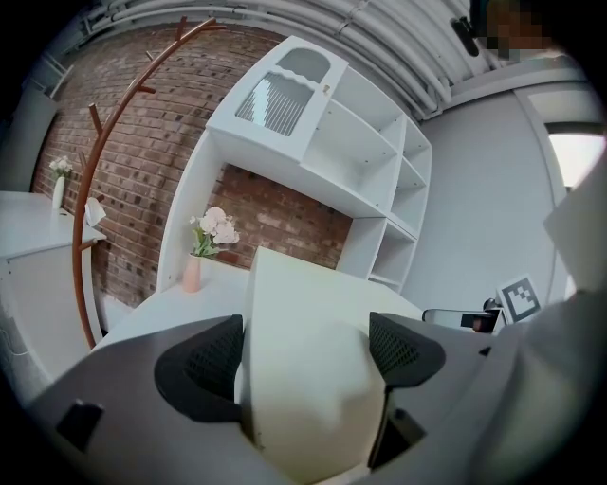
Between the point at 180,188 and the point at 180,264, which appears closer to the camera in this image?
the point at 180,188

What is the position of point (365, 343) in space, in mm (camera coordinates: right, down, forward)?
(41, 69, 83)

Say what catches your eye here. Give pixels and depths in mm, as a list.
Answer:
- cream board (308, 361): 58 mm

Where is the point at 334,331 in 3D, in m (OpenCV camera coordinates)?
(0.019, 0.058, 0.085)

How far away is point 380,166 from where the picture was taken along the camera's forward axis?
2.057 ft

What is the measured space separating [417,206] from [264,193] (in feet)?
2.721

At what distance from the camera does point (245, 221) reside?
65.8 centimetres

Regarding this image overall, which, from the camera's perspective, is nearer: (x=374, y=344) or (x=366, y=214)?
(x=374, y=344)

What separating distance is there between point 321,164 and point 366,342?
74.5 centimetres

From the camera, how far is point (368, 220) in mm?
643

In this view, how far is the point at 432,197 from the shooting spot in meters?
0.879

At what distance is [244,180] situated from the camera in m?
0.627

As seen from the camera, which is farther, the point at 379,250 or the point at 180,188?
the point at 379,250

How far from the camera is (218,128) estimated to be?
0.296 metres

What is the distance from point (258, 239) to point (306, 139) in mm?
489

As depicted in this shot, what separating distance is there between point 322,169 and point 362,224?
1.123ft

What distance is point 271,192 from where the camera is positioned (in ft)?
2.228

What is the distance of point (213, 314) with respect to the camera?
358mm
